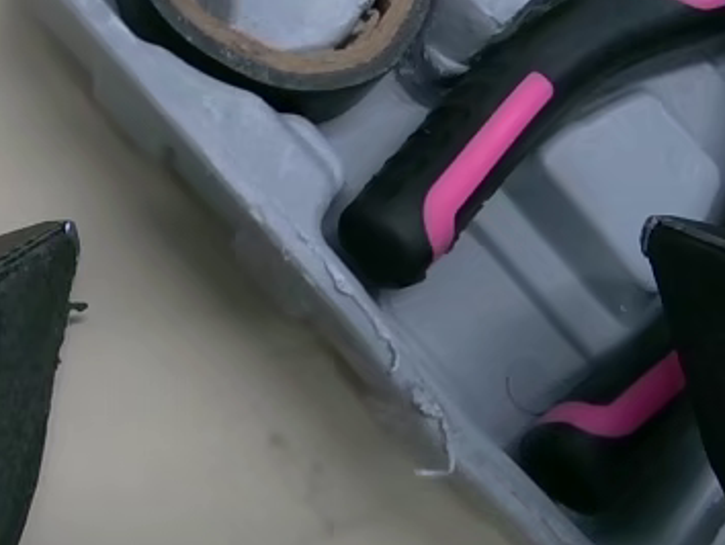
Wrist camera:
Q1. Work out whether the point at 570,74 or the point at 168,123 is the more distant one.
Options: the point at 168,123 | the point at 570,74
A1. the point at 570,74

Q2. How far apart are the point at 168,123 and the point at 199,408 in real space, point to point?
Options: 2.0 cm | 0.7 cm | 1.2 cm | 3.5 cm
A2. 3.5 cm

Q3. Tell me how far it is between the point at 119,263 and the point at 336,185.
Options: 1.6 cm | 0.9 cm | 0.5 cm | 2.9 cm
A3. 2.9 cm

Q4. The point at 668,222 is how far from the camera?
Options: 14.7 cm | 21.8 cm | 9.9 cm | 32.4 cm
A4. 9.9 cm

Q5. Kindly provide the distance between the point at 668,222 and the point at 570,74.
Options: 0.7 cm | 1.3 cm | 0.4 cm | 2.5 cm
A5. 2.5 cm

Q6. Estimate the distance between the camera and the point at 11,89.
Options: 5.4 cm | 9.7 cm | 17.5 cm
A6. 9.7 cm

